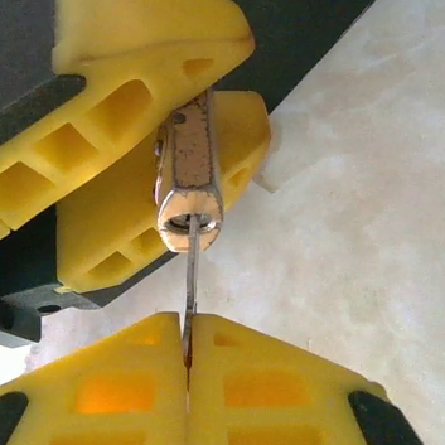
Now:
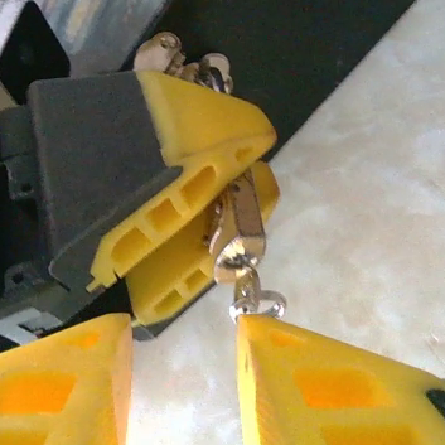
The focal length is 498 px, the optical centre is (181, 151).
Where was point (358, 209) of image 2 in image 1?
[386, 164]
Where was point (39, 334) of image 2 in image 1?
out of view
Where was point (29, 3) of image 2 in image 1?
out of view
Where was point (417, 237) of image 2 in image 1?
out of view
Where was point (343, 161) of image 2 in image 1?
[375, 97]
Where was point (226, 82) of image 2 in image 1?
out of view
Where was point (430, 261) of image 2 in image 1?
out of view
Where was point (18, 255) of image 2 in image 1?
out of view
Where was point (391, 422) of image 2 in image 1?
on the gripper
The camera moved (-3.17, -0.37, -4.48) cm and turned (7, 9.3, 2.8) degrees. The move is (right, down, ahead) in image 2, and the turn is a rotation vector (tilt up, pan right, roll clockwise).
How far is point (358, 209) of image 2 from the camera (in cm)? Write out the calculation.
Same point in image 1: (386, 164)
Lens distortion: small
Corrected for the turn = (386, 164) rotated by (-7, -9.3, -2.8) degrees = (300, 216)
Shift in x = 300 - 358 = -58 px
Pixels from centre = 300 - 181 = 119 px
Depth = (focal length * move right - pixels from centre * move ahead) / shift = (498 * (-3.17) - 119 * (-4.48)) / (-58) = (-1578.66 - (-533.12)) / (-58) = -1045.54 / (-58) = 18.0 cm
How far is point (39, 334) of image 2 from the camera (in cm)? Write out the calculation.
Same point in image 1: out of view, so can't triangulate
Depth by eye ~ 12.7 cm
